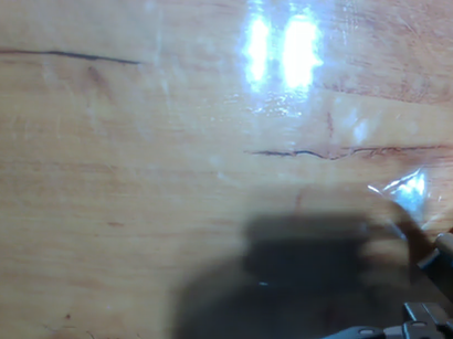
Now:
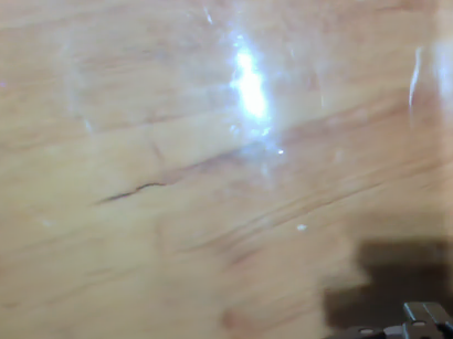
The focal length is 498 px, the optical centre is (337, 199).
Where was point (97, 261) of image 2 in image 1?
[226, 210]
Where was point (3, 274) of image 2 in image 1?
[123, 190]
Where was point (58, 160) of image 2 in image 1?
[226, 93]
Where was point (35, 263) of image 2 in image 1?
[162, 191]
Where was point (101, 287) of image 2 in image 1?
[219, 239]
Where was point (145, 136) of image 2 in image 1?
[324, 101]
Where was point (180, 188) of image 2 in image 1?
[337, 166]
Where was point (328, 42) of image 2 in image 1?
out of view
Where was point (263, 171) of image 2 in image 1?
[424, 179]
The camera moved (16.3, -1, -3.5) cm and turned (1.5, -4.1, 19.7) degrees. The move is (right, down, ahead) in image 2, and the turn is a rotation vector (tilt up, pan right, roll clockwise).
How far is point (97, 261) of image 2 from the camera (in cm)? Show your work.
Match in image 1: (226, 210)
Lens distortion: small
Corrected for the turn = (226, 210) rotated by (-1.5, 4.1, -19.7) degrees = (274, 253)
Shift in x = 274 − 97 = 177 px
Pixels from centre = 274 − 337 = -63 px
Depth = (focal length × move right − pixels from centre × move ahead) ÷ shift = (498 × 16.3 − (-63) × (-3.5)) ÷ 177 = (8117.4 − 220.5) ÷ 177 = 7896.9 ÷ 177 = 44.6 cm
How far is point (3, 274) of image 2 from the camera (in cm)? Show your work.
Match in image 1: (123, 190)
Lens distortion: small
Corrected for the turn = (123, 190) rotated by (-1.5, 4.1, -19.7) degrees = (174, 268)
Shift in x = 174 − 3 = 171 px
Pixels from centre = 174 − 337 = -163 px
Depth = (focal length × move right − pixels from centre × move ahead) ÷ shift = (498 × 16.3 − (-163) × (-3.5)) ÷ 171 = (8117.4 − 570.5) ÷ 171 = 7546.9 ÷ 171 = 44.1 cm
